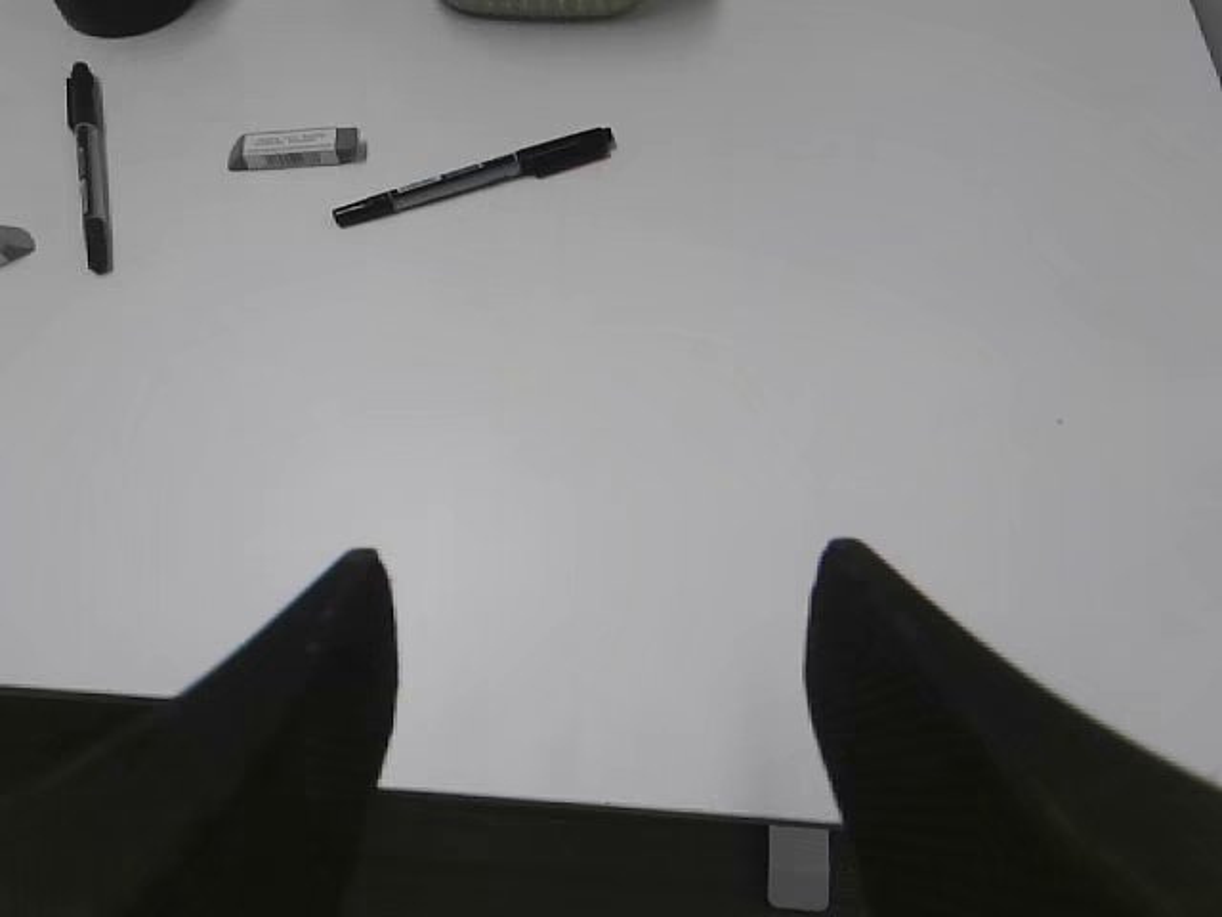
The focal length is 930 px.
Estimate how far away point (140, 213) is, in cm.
44.4
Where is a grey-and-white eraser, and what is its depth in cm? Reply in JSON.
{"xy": [312, 144], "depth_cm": 45.0}
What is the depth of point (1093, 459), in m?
0.372
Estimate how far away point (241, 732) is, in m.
0.078
